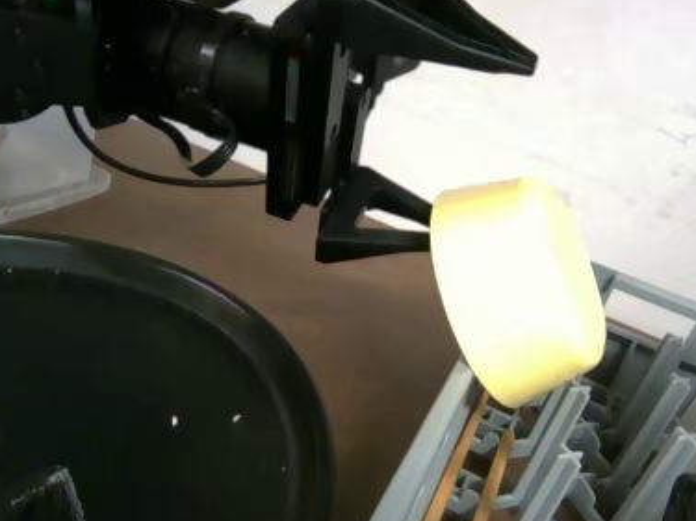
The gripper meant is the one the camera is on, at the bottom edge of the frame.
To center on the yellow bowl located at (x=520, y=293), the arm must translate right.
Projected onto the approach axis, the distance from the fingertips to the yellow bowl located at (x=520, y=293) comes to 137 mm.
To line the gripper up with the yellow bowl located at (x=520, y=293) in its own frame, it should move 59 mm right and 30 mm down.
